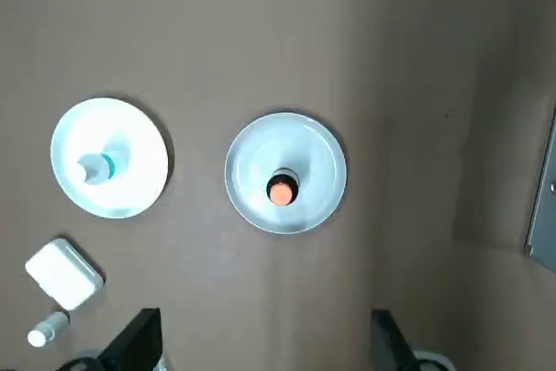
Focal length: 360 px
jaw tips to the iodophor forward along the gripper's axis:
31 cm
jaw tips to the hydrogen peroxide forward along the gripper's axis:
35 cm
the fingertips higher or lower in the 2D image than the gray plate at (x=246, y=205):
lower
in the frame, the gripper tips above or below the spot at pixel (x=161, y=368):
above
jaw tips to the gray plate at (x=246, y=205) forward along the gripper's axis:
41 cm
